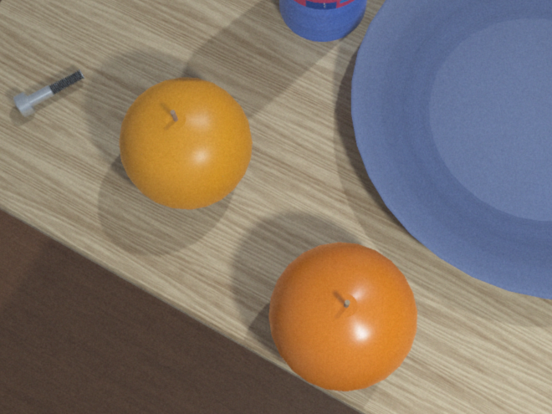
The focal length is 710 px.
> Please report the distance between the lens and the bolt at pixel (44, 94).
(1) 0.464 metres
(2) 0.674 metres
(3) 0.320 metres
1
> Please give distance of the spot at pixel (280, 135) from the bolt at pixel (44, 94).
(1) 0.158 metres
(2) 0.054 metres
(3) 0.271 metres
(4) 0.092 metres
1
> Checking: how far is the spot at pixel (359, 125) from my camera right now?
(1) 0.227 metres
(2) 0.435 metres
2
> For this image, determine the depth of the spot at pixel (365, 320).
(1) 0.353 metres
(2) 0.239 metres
1
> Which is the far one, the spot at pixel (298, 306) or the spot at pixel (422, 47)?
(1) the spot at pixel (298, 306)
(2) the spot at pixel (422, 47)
2
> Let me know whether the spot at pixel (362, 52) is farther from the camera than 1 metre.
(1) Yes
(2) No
2
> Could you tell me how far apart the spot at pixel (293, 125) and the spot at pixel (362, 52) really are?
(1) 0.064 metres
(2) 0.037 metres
1
